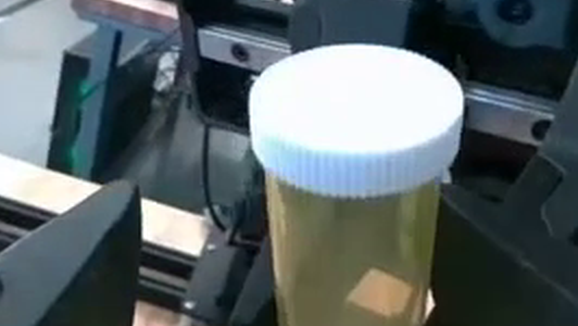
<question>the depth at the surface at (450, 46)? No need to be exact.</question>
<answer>It's roughly 175 mm from the lens.</answer>
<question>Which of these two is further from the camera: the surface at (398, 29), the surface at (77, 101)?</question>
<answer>The surface at (77, 101) is farther.</answer>
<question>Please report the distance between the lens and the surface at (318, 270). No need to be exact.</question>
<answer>The surface at (318, 270) sits about 109 mm away.</answer>
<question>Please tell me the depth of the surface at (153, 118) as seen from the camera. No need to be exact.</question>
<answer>Approximately 2573 mm.</answer>
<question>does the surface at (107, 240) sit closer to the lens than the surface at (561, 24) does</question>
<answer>yep</answer>
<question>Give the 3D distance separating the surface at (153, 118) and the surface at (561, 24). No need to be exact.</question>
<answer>Best guess: 2484 mm.</answer>
